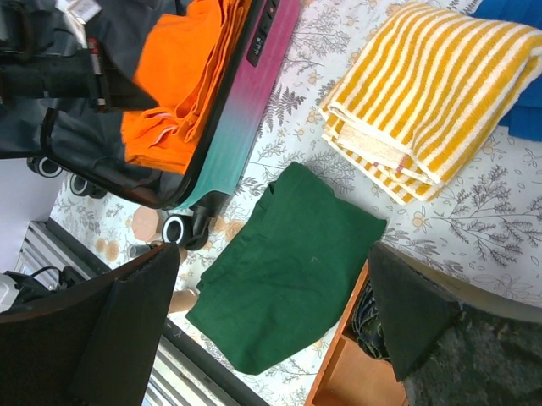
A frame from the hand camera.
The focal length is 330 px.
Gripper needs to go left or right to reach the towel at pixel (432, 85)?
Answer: right
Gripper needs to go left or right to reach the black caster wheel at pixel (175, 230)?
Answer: left
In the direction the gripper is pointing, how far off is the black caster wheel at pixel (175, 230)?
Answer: about 8.4 in
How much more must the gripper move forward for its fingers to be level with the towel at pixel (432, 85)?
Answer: about 9.4 in
